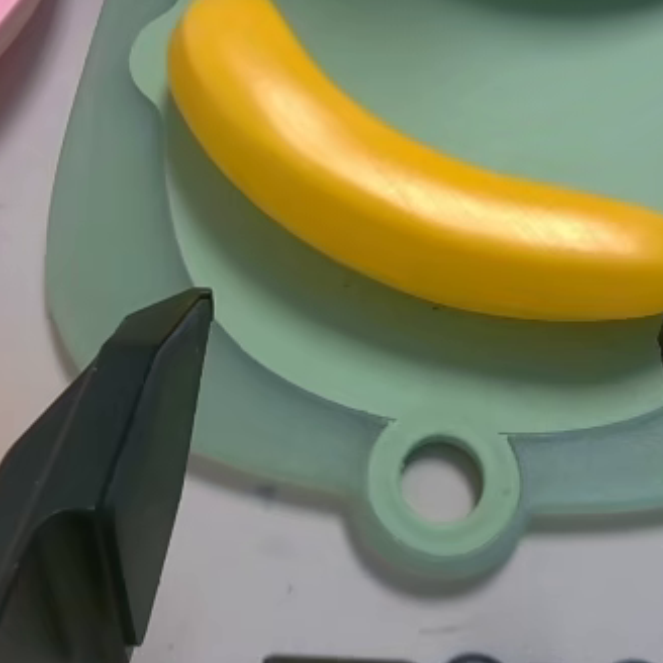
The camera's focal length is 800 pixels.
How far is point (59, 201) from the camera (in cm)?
21.7
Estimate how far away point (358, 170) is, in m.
0.188
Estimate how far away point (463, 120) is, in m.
0.226
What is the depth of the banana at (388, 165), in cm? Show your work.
True span ≈ 13.5 cm
Opposite edges: (174, 32), (633, 318)
Apparent span = √((633 - 174)² + (318 - 32)²) = 541 px
Depth = focal length · true span / apparent span = 800 · 13.5 / 541 = 20.0 cm
